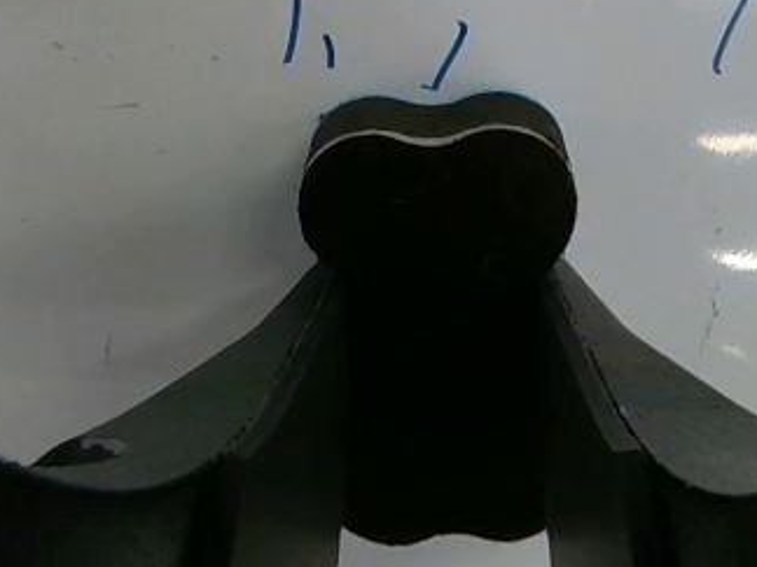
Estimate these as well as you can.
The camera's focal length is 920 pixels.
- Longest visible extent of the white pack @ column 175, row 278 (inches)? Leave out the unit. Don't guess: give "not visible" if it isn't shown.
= not visible
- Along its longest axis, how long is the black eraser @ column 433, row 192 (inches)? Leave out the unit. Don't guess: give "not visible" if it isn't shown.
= 1.6
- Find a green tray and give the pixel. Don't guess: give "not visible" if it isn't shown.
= not visible
